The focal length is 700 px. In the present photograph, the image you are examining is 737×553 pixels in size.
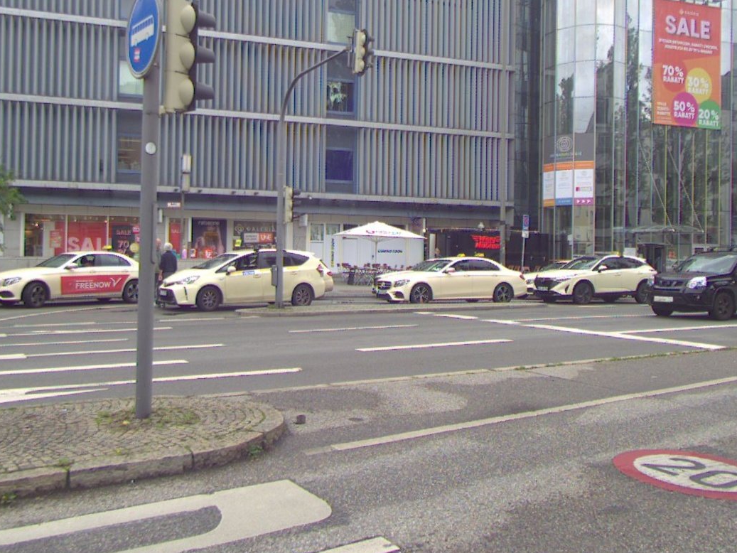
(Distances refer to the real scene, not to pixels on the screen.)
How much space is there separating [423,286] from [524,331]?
8359 millimetres

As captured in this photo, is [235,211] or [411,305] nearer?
[411,305]

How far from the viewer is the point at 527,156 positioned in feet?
145

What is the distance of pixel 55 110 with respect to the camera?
32641mm

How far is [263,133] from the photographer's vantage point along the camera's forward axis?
3741 cm

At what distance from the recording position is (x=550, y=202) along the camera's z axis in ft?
130

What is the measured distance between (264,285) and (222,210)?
805 inches

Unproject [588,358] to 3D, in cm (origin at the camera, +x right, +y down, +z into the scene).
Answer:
(272, 97, 908)

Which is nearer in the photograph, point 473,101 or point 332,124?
point 332,124

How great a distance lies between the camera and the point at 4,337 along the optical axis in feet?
34.9

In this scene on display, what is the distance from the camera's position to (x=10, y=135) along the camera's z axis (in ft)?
107

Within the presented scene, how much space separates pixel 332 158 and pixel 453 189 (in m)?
7.59

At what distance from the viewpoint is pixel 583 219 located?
131 ft

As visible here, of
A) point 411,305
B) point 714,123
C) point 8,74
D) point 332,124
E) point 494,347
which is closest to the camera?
point 494,347

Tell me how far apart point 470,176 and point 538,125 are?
4838 mm

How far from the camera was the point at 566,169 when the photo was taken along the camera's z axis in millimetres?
39050

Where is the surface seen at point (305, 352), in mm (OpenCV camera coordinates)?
(-879, 1014, 9738)

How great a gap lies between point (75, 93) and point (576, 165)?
86.6 ft

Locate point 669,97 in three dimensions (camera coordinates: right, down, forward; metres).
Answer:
(16.83, -9.70, 40.59)

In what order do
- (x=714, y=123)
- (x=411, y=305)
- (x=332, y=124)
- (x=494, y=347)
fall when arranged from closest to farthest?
(x=494, y=347)
(x=411, y=305)
(x=332, y=124)
(x=714, y=123)

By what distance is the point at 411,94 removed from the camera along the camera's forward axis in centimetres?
4073

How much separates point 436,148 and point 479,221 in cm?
604

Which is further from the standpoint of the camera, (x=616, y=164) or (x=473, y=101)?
(x=473, y=101)
